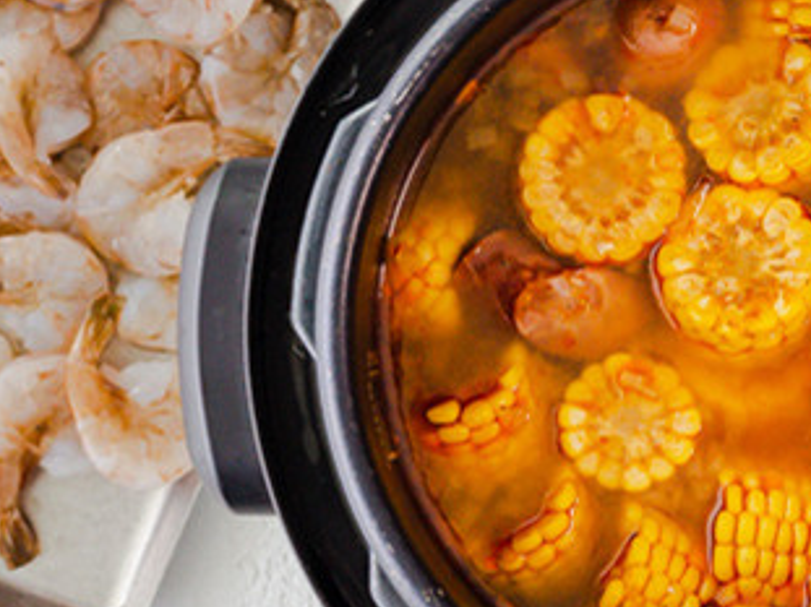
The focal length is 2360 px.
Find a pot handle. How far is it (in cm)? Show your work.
Position in the image: (222, 337)
Edges: (220, 168), (228, 506)
Apparent size = √((228 - 220)² + (506 - 168)²) = 338 px
Physical size ≈ 8.6 cm
Depth = focal length · physical size / apparent size = 2360 · 8.6 / 338 = 60.0 cm
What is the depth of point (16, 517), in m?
0.768
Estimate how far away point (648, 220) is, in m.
0.599
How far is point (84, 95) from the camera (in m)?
0.763
